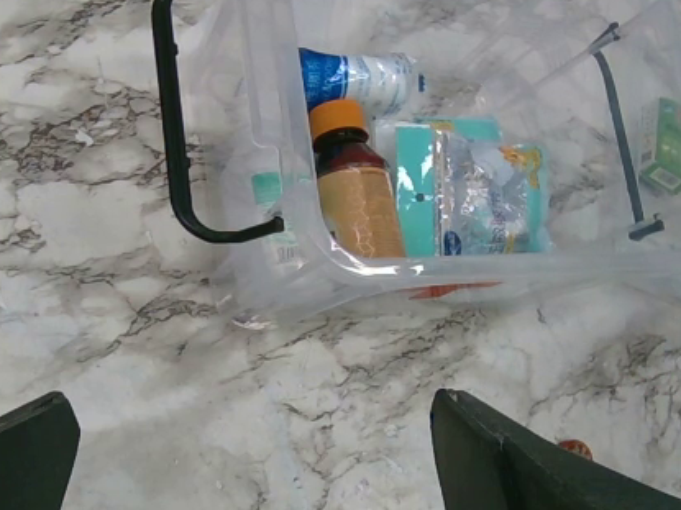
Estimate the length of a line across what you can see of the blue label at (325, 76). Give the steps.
Real size ≈ 2.4 cm
Edge pixels: (323, 54), (328, 101)
Apparent size = sqrt((328 - 323)^2 + (101 - 54)^2) = 47 px
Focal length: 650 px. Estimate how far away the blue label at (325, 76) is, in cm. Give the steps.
Depth = focal length * real size / apparent size = 650 * 2.4 / 47 = 33.2 cm
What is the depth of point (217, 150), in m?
0.33
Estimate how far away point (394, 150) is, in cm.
33.9
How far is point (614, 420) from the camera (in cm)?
40.8
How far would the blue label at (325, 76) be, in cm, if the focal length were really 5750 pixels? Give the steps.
Depth = focal length * real size / apparent size = 5750 * 2.4 / 47 = 293.6 cm
